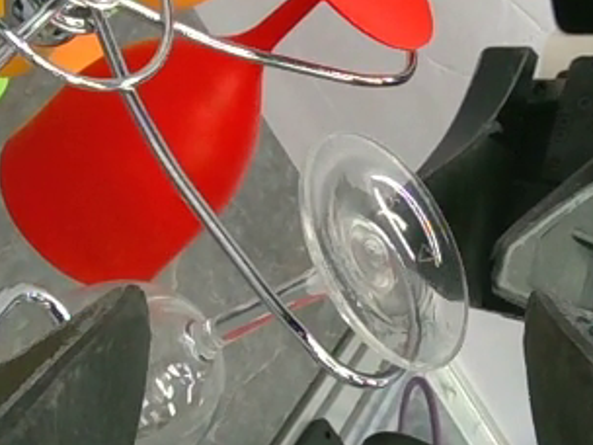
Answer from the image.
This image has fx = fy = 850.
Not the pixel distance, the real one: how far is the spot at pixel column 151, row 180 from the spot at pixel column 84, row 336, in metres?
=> About 0.197 m.
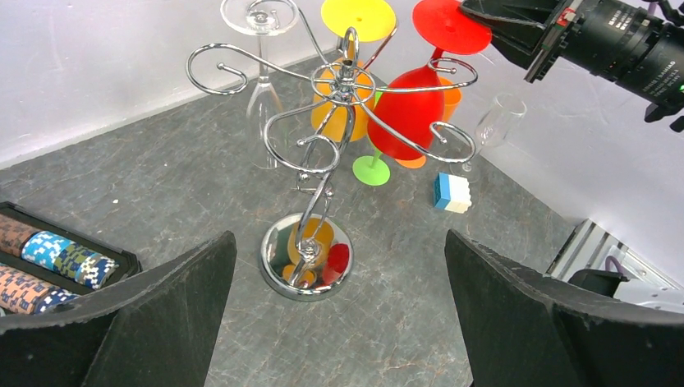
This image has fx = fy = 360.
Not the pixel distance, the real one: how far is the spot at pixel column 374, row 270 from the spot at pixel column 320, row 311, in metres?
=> About 0.108 m.
